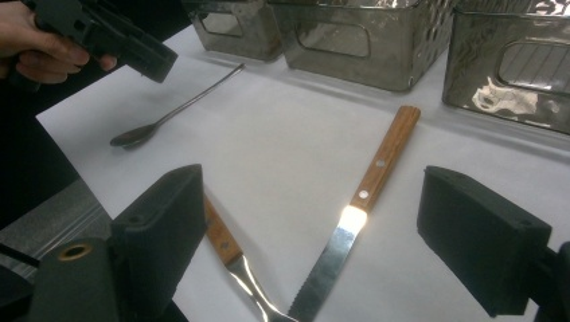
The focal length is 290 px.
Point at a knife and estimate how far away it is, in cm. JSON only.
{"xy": [311, 295], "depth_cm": 16.4}
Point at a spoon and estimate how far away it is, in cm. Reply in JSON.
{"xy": [137, 136], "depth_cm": 31.9}
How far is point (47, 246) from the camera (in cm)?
119.1
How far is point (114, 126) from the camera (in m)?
0.356
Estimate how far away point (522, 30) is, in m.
0.168
